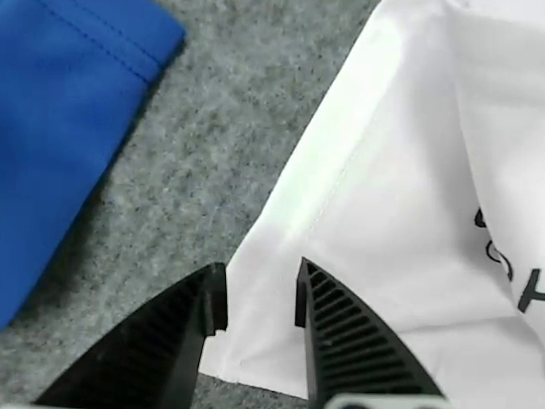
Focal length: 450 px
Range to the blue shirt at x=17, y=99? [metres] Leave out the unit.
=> 0.121
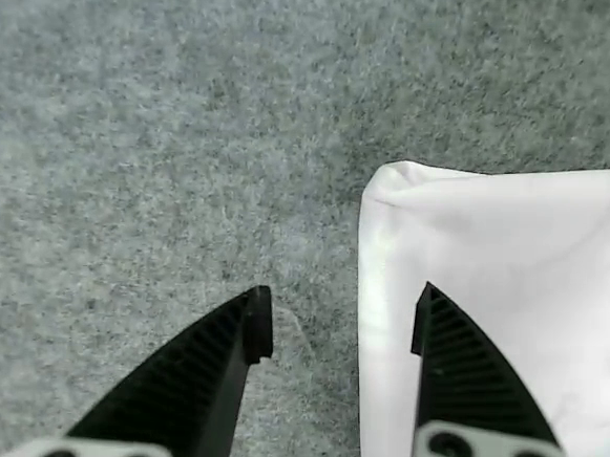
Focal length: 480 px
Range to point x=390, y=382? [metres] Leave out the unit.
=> 0.178
